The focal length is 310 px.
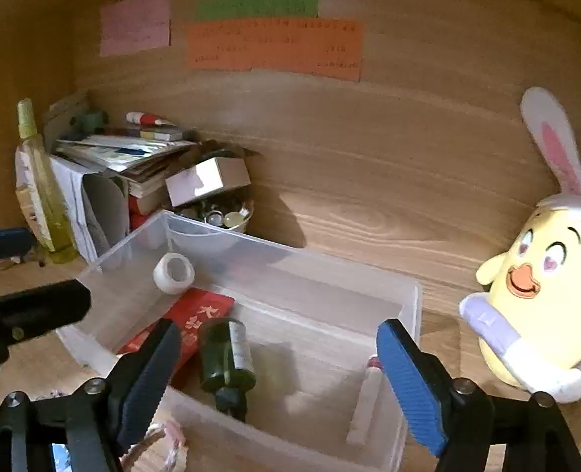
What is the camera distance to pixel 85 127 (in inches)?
14.87

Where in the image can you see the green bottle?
(228, 363)

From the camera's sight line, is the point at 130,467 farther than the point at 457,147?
No

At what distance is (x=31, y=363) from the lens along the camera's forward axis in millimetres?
200

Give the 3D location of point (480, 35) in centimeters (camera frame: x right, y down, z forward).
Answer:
(18.3, -19.1, 20.3)

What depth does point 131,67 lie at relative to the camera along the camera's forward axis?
0.348 metres

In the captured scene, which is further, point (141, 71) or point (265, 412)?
point (141, 71)

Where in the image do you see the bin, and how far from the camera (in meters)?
(283,452), 0.124 meters

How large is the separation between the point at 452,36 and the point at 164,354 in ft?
1.075

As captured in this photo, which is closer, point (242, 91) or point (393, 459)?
point (393, 459)

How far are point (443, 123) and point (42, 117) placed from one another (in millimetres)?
491

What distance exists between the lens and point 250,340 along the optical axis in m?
0.267

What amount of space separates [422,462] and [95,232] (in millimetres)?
381

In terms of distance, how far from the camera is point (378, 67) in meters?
0.262

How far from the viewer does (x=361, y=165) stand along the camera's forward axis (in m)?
0.319

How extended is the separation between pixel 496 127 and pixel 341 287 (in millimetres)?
224

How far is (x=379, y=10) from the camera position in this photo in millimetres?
229

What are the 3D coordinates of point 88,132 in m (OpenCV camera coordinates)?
(-0.295, -0.157, 0.363)

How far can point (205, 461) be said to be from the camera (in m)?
0.168
